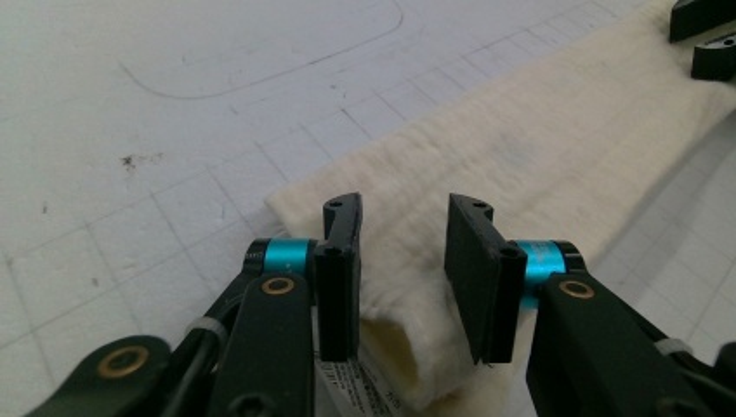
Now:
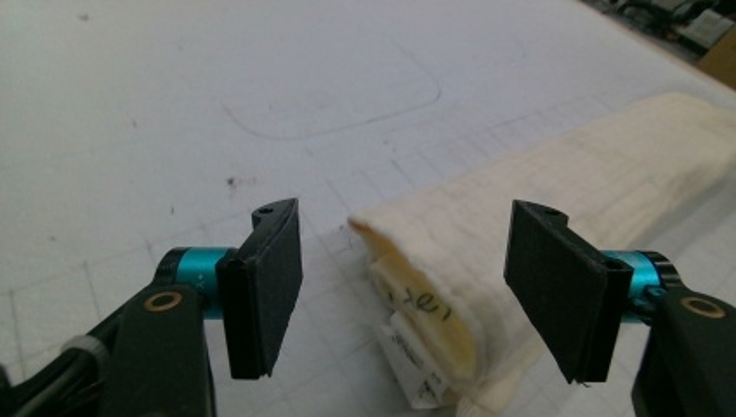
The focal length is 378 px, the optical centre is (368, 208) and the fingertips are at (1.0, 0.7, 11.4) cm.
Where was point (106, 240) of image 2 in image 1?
out of view
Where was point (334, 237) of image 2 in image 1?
[264, 216]
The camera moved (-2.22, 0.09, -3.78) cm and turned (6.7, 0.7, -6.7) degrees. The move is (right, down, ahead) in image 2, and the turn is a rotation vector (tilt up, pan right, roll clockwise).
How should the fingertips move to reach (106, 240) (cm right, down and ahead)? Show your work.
Same point in image 1: out of view, so can't triangulate
Estimated depth ≈ 13.8 cm
Right of the camera = (x − centre x) × depth / focal length = (106 − 368) × 13.8 / 378 = -9.6 cm
Down from the camera = (y − centre y) × depth / focal length = (240 − 208) × 13.8 / 378 = 1.2 cm
From the fingertips = (right, down, depth) − fingertips = (-9.6, 1.2, 13.8) − (1.0, 0.7, 11.4) = (-10.6, 0.5, 2.4) cm
Between the fingers? no
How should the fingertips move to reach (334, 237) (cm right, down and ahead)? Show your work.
Same point in image 1: (264, 216)
Lens distortion: small
Corrected for the turn = (264, 216) rotated by (-6.7, -0.7, 6.7) degrees = (255, 248)
Shift in x = 255 − 334 = -79 px
Pixels from centre = 255 − 368 = -113 px
Depth = (focal length × move right − pixels from centre × move ahead) / shift = (378 × (-2.22) − (-113) × (-3.78)) / (-79) = (-839.16 − 427.14) / (-79) = -1266.3 / (-79) = 16.0 cm
Right of the camera = (x − centre x) × depth / focal length = (334 − 368) × 16.0 / 378 = -1.4 cm
Down from the camera = (y − centre y) × depth / focal length = (237 − 208) × 16.0 / 378 = 1.2 cm
From the fingertips = (right, down, depth) − fingertips = (-1.4, 1.2, 16.0) − (1.0, 0.7, 11.4) = (-2.4, 0.5, 4.6) cm
Between the fingers? no
